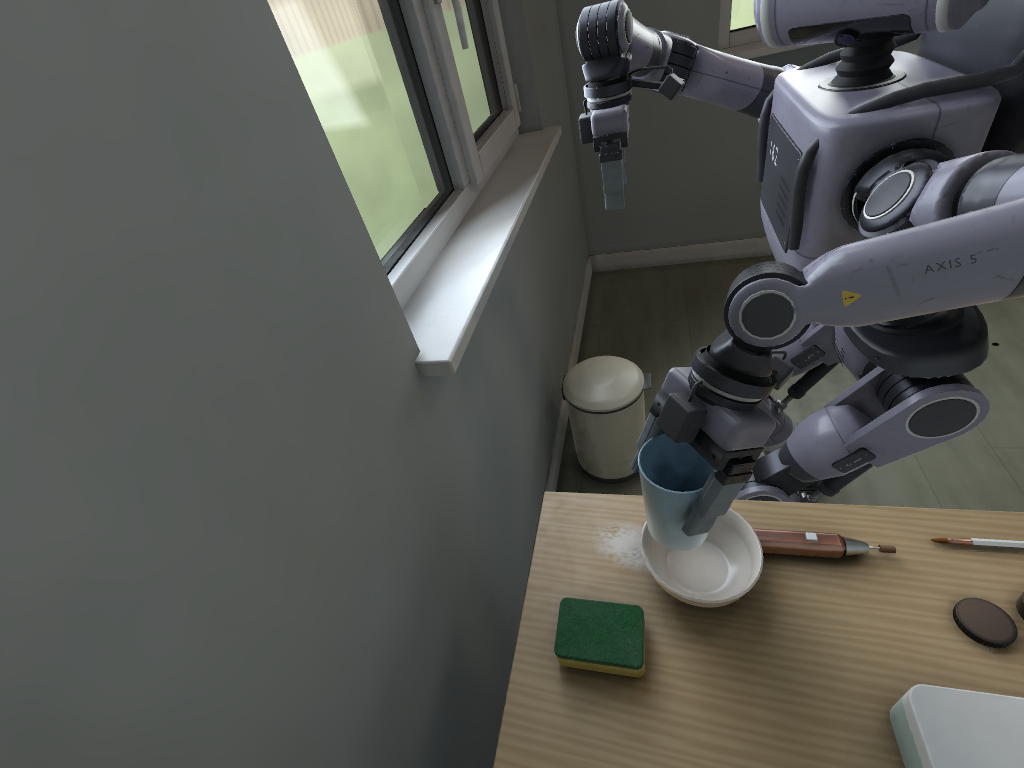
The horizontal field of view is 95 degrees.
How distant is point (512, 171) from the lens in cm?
134.8

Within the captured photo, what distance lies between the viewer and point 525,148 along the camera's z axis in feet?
4.922

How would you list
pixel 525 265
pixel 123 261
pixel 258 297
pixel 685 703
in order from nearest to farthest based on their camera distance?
pixel 123 261, pixel 258 297, pixel 685 703, pixel 525 265

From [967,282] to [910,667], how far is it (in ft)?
1.283

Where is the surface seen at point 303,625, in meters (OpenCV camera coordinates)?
(-0.217, 0.252, 0.488)

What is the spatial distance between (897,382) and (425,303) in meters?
0.836

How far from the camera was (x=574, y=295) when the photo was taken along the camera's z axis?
7.128 ft

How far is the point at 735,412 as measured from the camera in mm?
396

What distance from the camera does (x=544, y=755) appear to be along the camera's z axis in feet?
1.544

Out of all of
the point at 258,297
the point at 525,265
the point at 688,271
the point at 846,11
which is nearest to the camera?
the point at 258,297

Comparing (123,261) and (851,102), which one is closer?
(123,261)

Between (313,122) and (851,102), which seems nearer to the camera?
(313,122)

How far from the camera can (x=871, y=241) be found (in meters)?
0.331

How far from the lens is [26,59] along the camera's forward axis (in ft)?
0.928

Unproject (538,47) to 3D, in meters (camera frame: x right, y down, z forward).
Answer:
(0.090, -1.147, 1.596)

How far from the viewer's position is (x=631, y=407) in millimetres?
1383

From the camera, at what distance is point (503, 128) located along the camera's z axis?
140.3cm

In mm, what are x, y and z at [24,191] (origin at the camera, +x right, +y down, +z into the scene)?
(-292, -115, 280)

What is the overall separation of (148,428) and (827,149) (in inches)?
30.66

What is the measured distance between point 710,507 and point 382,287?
487mm

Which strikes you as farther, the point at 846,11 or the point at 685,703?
the point at 846,11

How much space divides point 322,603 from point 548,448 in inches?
44.04

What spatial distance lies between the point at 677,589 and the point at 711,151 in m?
2.212
